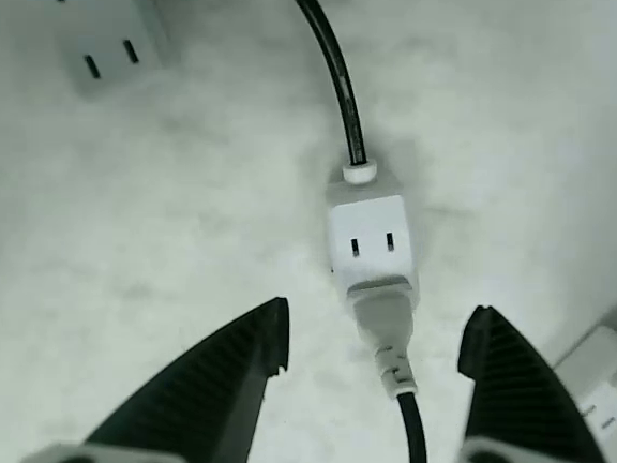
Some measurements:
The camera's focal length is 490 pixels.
Could you figure out which of the spot at pixel (x=49, y=204) and the spot at pixel (x=201, y=347) is farther away? Answer in a sentence. The spot at pixel (x=49, y=204) sits farther back.
Guess how far the spot at pixel (x=280, y=92) is from the lens. (Unit: mm) Tell me briefly. Somewhere near 187 millimetres.
Determine whether the spot at pixel (x=66, y=359) is positioned at a distance of less than 500 millimetres from the camera. (Y/N) Y.
Quick one: the spot at pixel (x=494, y=372) nearer the lens than the spot at pixel (x=228, y=38)? (Y/N) Y.
Camera distance of the spot at pixel (x=322, y=433)? (Unit: mm) Tell me briefly. 248 millimetres from the camera.
Quick check: how far is the spot at pixel (x=49, y=204) from the spot at pixel (x=280, y=92)? (Unit: mm) Answer in a sentence. That's roughly 98 millimetres.
The spot at pixel (x=322, y=433) is how far from the spot at pixel (x=66, y=359)? (Unit: mm) Tell me briefly. Around 128 millimetres.
